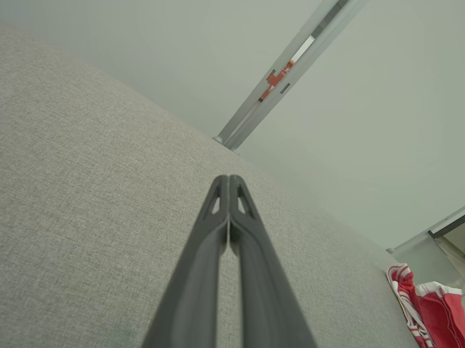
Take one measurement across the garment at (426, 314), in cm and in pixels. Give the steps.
Physical size ≈ 10.0 cm
Endpoints: (406, 323), (461, 299)
Apparent size = √((461 − 406)² + (323 − 299)²) = 60 px
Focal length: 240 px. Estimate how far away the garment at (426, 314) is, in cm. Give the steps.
Depth = focal length × physical size / apparent size = 240 × 10.0 / 60 = 40.0 cm
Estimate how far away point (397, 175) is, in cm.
86.2
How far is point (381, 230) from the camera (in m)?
1.030
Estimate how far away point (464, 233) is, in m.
3.393
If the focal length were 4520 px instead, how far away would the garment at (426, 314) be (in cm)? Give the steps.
Depth = focal length × physical size / apparent size = 4520 × 10.0 / 60 = 753.3 cm
